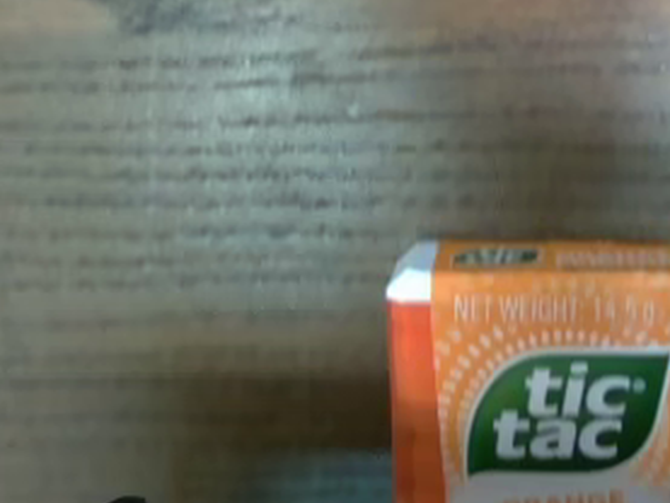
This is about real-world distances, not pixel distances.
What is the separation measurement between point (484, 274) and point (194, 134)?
0.039m

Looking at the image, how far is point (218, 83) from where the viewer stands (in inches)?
3.76

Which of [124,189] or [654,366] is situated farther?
[124,189]

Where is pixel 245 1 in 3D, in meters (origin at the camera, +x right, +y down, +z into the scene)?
(-0.010, -0.028, 0.093)

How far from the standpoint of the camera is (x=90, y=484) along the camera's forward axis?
0.111 m

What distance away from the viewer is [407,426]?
3.42 inches

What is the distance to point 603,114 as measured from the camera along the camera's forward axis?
8.7cm

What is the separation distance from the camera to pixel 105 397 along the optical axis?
0.354ft

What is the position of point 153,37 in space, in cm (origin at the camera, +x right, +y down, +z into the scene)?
(-2.0, -2.5, 9.6)

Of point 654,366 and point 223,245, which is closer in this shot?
point 654,366

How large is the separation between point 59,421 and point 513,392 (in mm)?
61

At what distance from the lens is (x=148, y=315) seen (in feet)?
0.341

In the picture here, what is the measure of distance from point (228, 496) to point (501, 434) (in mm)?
42

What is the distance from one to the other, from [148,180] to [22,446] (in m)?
0.041

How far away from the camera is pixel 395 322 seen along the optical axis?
0.277ft

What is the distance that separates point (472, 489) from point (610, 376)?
0.067 ft

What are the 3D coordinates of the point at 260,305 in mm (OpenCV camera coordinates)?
(-9, 7, 101)

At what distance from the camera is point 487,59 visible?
0.089m

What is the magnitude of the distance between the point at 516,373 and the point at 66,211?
5.8 cm

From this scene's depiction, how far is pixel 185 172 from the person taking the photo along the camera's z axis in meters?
0.099
